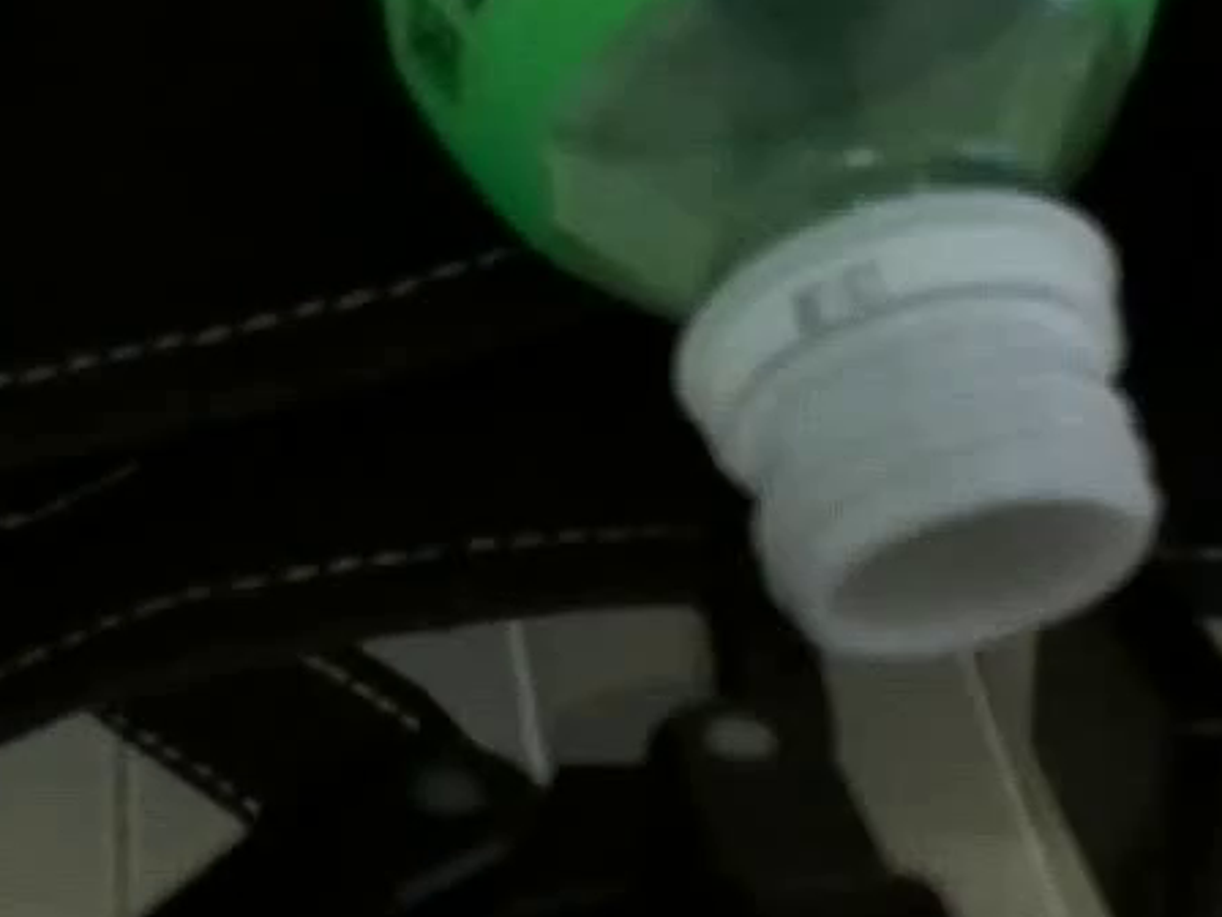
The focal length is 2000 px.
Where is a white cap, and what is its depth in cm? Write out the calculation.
Location: (947, 418)
Edge pixels: (849, 217), (1025, 634)
Span in the image = √((1025 − 849)² + (634 − 217)²) = 453 px
True span ≈ 3.1 cm
Distance from the camera = focal length × true span / span in the image = 2000 × 3.1 / 453 = 13.7 cm
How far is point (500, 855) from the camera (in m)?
0.115
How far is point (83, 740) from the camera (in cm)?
40.9
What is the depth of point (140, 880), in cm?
38.4
